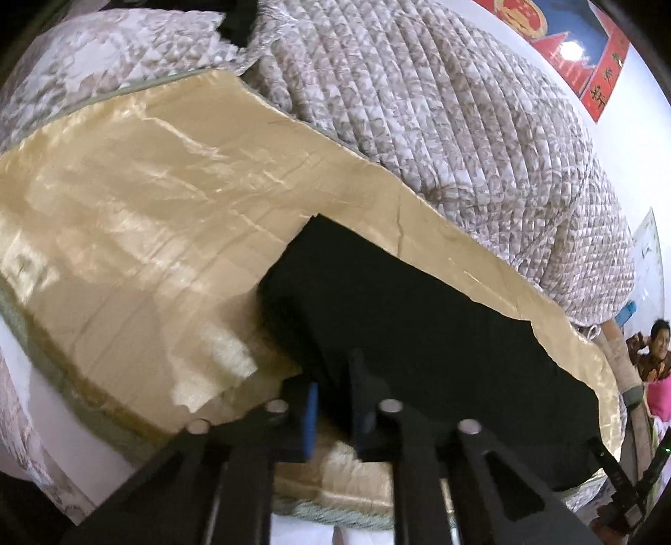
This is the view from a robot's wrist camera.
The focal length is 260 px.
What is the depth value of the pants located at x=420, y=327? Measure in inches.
7.2 in.
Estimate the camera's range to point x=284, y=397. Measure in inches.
3.4 in.
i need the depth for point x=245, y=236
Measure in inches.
6.4 in.
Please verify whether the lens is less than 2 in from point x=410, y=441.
No.
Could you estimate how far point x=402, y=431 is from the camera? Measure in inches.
2.6 in.
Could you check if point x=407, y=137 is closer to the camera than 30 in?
Yes.
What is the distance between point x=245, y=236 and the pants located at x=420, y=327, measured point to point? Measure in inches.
5.5 in.
